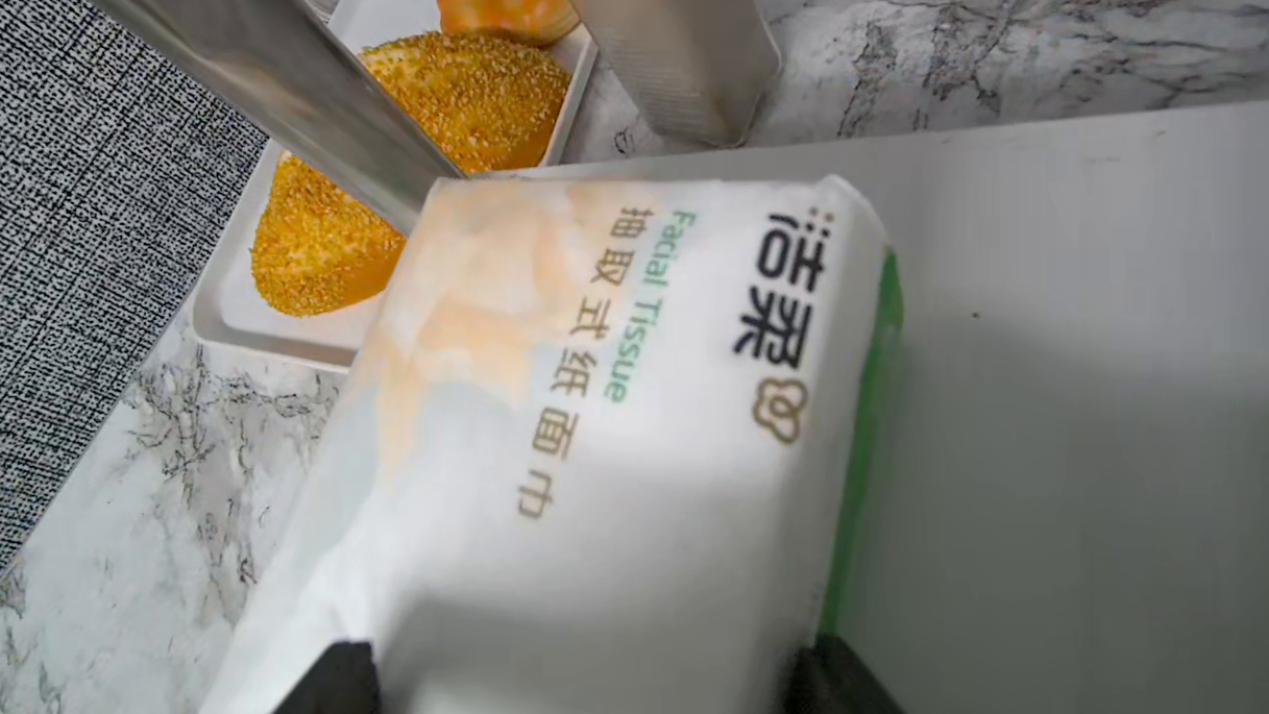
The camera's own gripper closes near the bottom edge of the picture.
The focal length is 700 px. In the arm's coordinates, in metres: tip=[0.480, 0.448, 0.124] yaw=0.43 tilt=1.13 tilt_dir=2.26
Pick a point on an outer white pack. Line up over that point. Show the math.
Outer white pack: at (580, 492)
Spot straight below the gripper: (588, 689)
Offset right in the picture: about 0.006 m
Offset up in the picture: about 0.020 m
Picture right, in the arm's axes = (cos(yaw), sin(yaw)) = (cos(0.43), sin(0.43)) = (0.909, 0.417)
Picture up, in the arm's axes = (-sin(yaw), cos(yaw)) = (-0.417, 0.909)
Move = offset right * picture right + offset up * picture up = 0.006 * (0.909, 0.417) + 0.020 * (-0.417, 0.909) = (-0.003, 0.021) m
New position = tip + move = (0.480, 0.448) + (-0.003, 0.021) = (0.477, 0.469) m
Distance to move = sqrt((-0.003)^2 + 0.021^2) = 0.021 m
Already lined up (within 0.02 m)? 0.021 >= 0.02, so no
